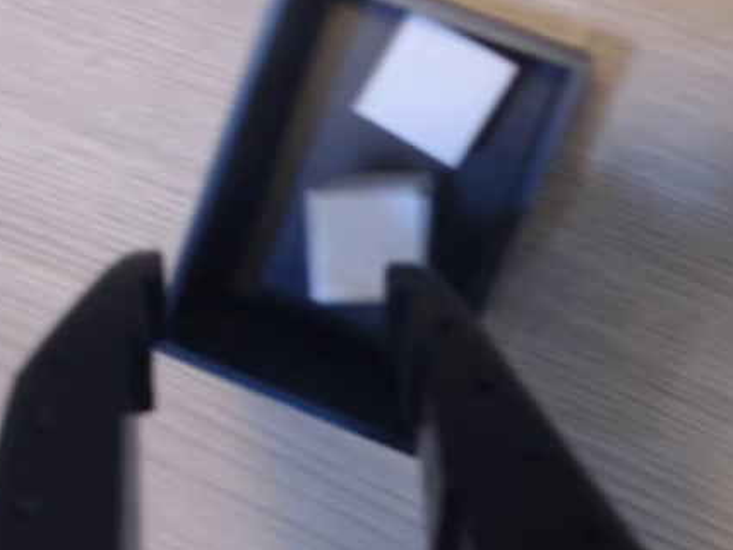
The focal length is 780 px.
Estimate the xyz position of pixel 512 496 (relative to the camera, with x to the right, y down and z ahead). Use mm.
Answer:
(15, 23, 77)

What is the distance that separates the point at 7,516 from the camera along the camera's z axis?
6.9cm

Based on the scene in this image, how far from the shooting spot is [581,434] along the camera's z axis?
0.175m

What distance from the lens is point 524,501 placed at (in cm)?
7.6

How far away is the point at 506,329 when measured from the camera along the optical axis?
0.167 meters

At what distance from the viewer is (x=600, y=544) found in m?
0.071

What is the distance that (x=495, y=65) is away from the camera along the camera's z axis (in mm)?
133

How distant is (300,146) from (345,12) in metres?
0.029

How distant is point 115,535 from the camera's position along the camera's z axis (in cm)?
6.9

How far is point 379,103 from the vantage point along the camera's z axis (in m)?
0.139

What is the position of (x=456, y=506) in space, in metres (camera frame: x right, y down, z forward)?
(0.010, 0.024, 0.079)

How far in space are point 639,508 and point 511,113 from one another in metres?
0.105

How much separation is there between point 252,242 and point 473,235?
0.046 meters

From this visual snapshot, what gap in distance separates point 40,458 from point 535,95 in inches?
4.34

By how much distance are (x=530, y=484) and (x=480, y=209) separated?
8.4cm

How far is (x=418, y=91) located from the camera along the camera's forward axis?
0.137 meters

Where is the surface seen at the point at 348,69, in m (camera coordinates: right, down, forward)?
(-0.003, -0.040, 0.149)
